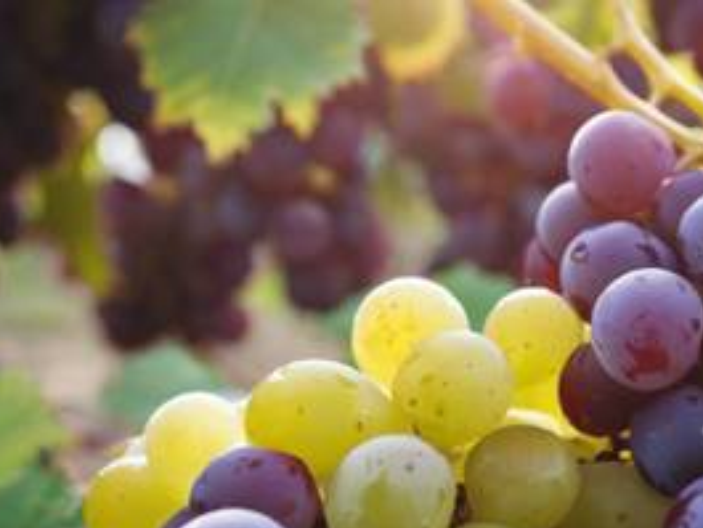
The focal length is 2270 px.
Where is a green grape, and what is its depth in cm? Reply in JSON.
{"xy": [319, 412], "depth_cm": 31.0}
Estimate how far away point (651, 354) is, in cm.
30.8
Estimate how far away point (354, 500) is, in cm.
29.8
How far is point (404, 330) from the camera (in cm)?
33.2
